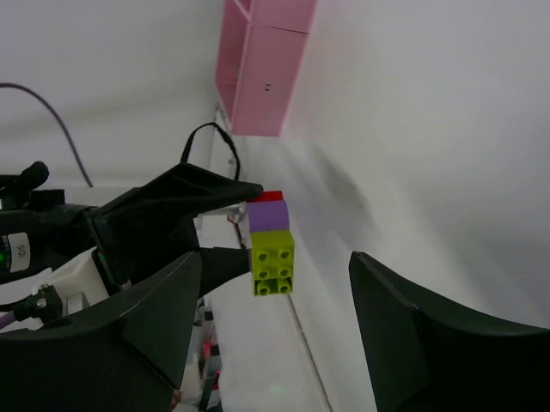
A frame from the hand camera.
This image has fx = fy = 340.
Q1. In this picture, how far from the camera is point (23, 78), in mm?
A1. Close to 748 millimeters.

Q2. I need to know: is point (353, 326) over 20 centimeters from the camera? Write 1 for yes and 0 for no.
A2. 1

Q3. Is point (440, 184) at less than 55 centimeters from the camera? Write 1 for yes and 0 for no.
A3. 1

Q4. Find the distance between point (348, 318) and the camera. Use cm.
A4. About 34.4 centimeters from the camera.

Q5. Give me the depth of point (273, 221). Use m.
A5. Maybe 0.261 meters.

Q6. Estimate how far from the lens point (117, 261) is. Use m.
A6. It's about 0.245 meters away.

